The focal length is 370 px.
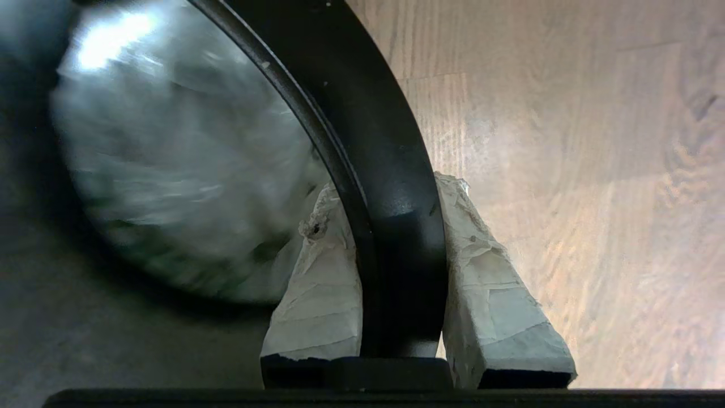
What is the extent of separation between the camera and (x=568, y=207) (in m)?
0.704

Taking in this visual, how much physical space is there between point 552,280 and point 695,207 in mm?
309

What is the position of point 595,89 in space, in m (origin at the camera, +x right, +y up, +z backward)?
(0.412, 0.207, -0.639)

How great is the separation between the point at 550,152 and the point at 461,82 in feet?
0.729

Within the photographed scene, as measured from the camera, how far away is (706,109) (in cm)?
65.4

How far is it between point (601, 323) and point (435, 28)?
690 mm

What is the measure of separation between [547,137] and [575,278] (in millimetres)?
305

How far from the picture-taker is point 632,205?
69.8 centimetres

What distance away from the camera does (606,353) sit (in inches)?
31.10

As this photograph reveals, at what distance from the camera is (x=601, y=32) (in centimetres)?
60.5

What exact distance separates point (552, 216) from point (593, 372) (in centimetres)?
39.0

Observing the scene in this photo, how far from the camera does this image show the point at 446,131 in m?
0.597

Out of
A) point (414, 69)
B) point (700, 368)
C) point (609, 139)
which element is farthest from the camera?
point (700, 368)

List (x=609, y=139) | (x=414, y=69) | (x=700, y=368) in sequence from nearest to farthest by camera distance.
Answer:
(x=414, y=69) → (x=609, y=139) → (x=700, y=368)

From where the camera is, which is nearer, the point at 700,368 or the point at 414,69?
the point at 414,69

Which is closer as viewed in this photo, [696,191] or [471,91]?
[471,91]

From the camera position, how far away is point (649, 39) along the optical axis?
0.628 meters

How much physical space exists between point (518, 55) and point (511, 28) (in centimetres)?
4.3

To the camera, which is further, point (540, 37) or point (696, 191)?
point (696, 191)

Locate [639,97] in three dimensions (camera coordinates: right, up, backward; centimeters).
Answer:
(49.3, 19.3, -64.1)

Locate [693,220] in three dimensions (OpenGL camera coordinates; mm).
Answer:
(658, -27, -718)

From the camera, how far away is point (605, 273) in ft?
2.444

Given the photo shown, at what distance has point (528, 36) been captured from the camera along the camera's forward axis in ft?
1.897
